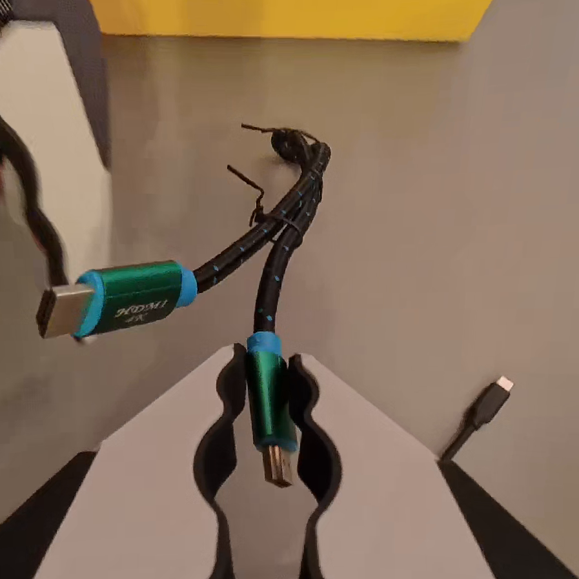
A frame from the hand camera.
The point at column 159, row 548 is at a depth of 6.8 centimeters.
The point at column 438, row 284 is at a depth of 29.4 centimeters.
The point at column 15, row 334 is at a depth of 24.7 centimeters.
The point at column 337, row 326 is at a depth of 27.3 centimeters.
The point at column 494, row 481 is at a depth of 24.3 centimeters.
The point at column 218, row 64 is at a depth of 34.9 centimeters.
